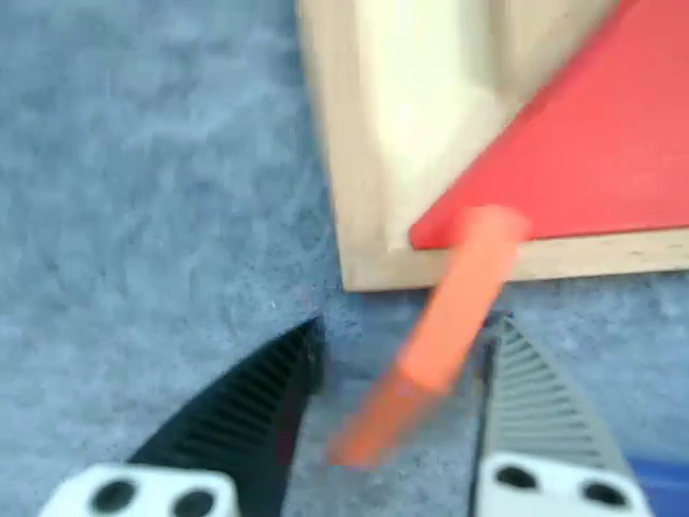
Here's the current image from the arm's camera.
point-to-point distance pixel (122, 195)–pixel (292, 185) (mm):
37
pixel (520, 135) depth from viewpoint (mm):
91
estimated depth of pixel (671, 119) (mm):
88
pixel (275, 259) camera depth (mm):
111
estimated depth of pixel (292, 185) (mm):
104
pixel (520, 135)–pixel (275, 259) distance (mm):
57
pixel (122, 195) depth value (mm):
106
